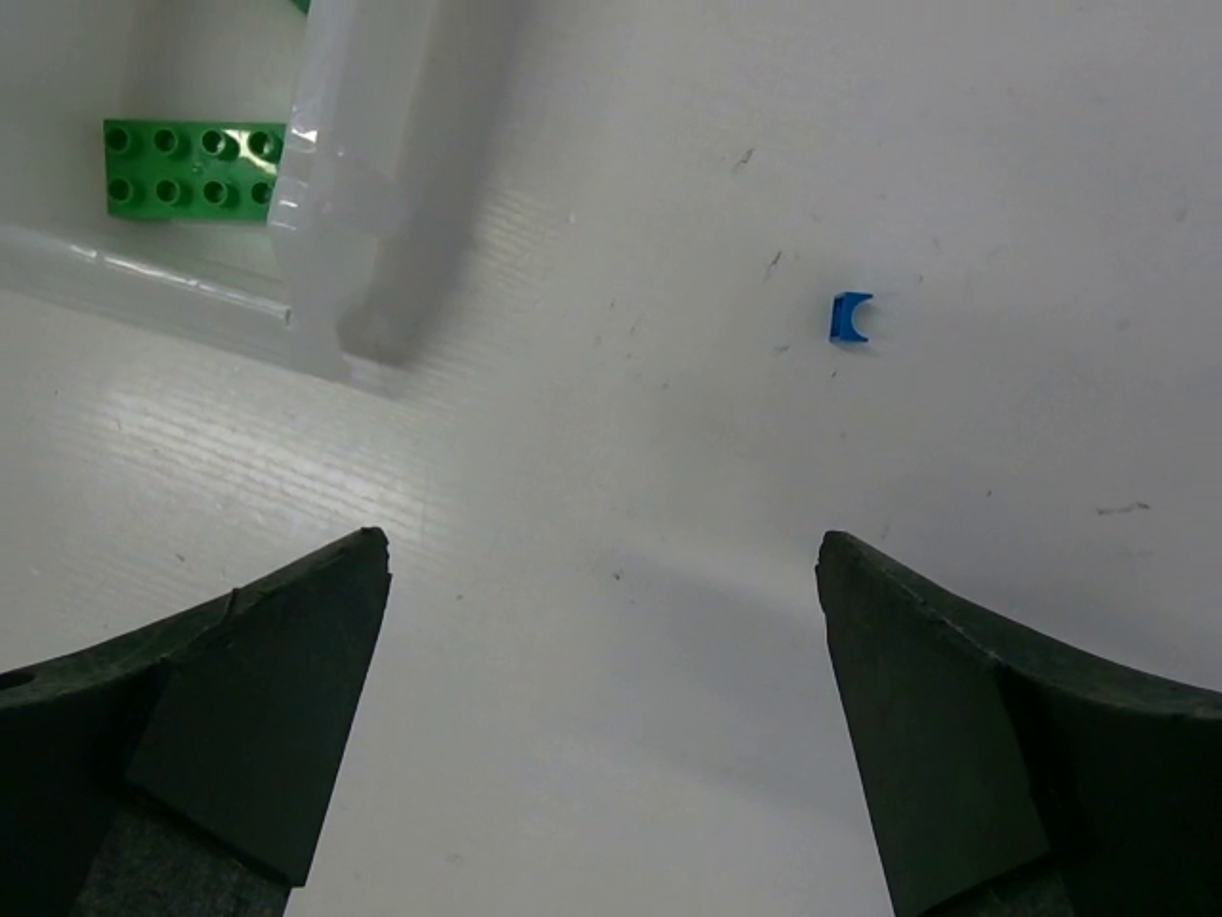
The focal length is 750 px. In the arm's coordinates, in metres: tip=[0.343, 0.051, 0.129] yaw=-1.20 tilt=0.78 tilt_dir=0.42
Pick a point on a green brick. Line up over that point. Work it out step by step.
Green brick: pixel (172, 170)
Spot straight below the gripper: (630, 475)
Gap right in the image ~ -0.153 m
Gap up in the image ~ 0.104 m
Image right, in the arm's axes = (cos(yaw), sin(yaw)) = (cos(-1.20), sin(-1.20)) = (0.362, -0.932)
Image up, in the arm's axes = (-sin(yaw), cos(yaw)) = (0.932, 0.362)
Move = gap right * image right + gap up * image up = -0.153 * (0.362, -0.932) + 0.104 * (0.932, 0.362) = (0.042, 0.180) m
Target = tip + move = (0.343, 0.051) + (0.042, 0.180) = (0.385, 0.231) m
Length of the move = sqrt(0.042**2 + 0.180**2) = 0.185 m
Lined up already (within 0.02 m)? 0.185 >= 0.02, so no
